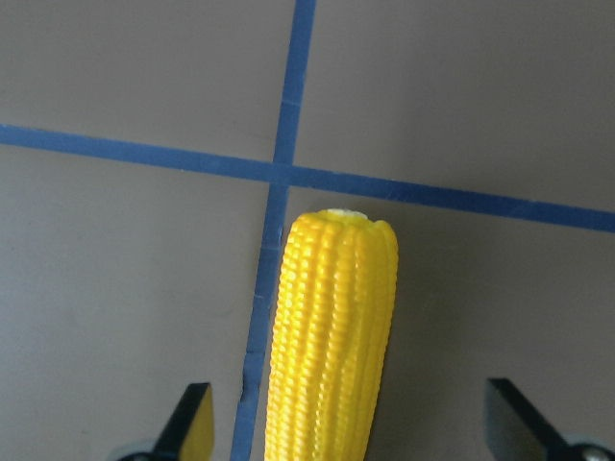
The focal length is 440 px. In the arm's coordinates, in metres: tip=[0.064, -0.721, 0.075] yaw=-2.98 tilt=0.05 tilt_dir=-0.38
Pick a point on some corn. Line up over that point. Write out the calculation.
Corn: pixel (338, 274)
Going straight down, the gripper lands at: (342, 365)
Gap right in the image ≈ -0.002 m
Gap up in the image ≈ 0.039 m
Image right, in the arm's axes = (cos(yaw), sin(yaw)) = (cos(-2.98), sin(-2.98)) = (-0.987, -0.161)
Image up, in the arm's axes = (-sin(yaw), cos(yaw)) = (0.161, -0.987)
Move = gap right · image right + gap up · image up = -0.002 · (-0.987, -0.161) + 0.039 · (0.161, -0.987) = (0.008, -0.038) m
Goal = tip + move = (0.064, -0.721) + (0.008, -0.038) = (0.072, -0.759) m
Length of the move = √(0.008² + (-0.038)²) = 0.039 m
Lined up already (within 0.02 m)? 0.039 ≥ 0.02, so no
